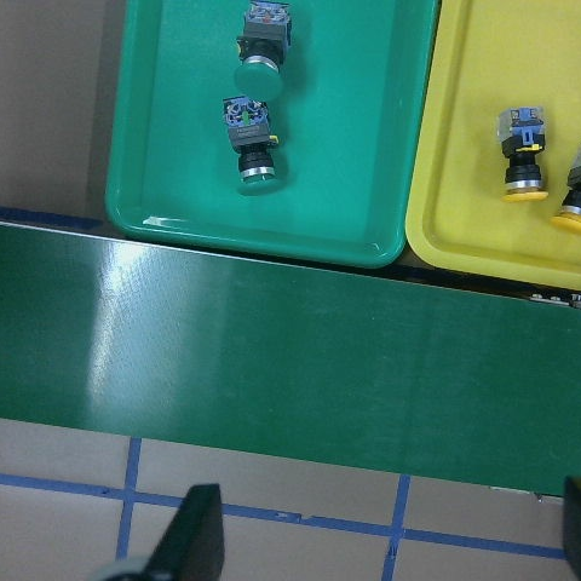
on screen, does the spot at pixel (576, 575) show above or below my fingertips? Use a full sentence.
In the photo, the spot at pixel (576, 575) is below the fingertips.
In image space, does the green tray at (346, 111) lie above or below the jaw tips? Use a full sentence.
The green tray at (346, 111) appears above the jaw tips in the camera image.
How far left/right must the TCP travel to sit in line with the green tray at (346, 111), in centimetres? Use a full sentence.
The TCP must translate sideways to align with the green tray at (346, 111), by 1.4 cm left.
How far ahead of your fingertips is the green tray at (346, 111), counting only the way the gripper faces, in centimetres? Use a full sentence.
For the fingertips to be even with the green tray at (346, 111), the arm must advance 35.3 cm.
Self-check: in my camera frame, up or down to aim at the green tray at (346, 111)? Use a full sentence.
In the wrist camera frame, the gripper points at the green tray at (346, 111) by going up.
